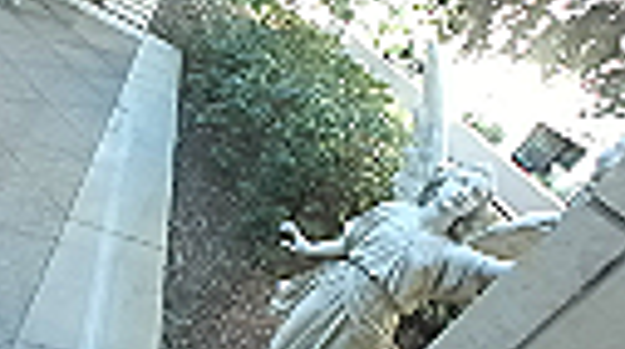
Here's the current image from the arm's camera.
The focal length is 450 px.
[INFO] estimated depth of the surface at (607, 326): 53 centimeters
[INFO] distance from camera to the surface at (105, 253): 203 centimeters
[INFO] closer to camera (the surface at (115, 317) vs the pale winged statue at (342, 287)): The pale winged statue at (342, 287)
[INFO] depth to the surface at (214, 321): 206 centimeters
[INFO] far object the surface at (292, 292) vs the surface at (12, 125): The surface at (12, 125)
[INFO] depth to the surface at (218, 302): 217 centimeters
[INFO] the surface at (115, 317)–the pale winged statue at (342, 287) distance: 113 centimeters
